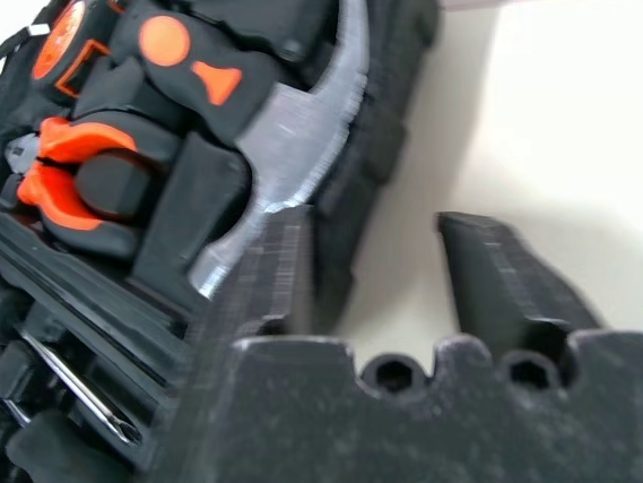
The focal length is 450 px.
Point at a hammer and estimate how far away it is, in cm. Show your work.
Position in the image: (294, 144)
Endpoints: (201, 293), (366, 11)
Size in pixels = √((366 − 201)² + (293 − 11)²) = 327 px
Real size ≈ 9.2 cm
Depth = focal length × real size / size in pixels = 450 × 9.2 / 327 = 12.7 cm
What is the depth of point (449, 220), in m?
0.106
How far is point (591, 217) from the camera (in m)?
0.107
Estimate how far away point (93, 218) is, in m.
0.164
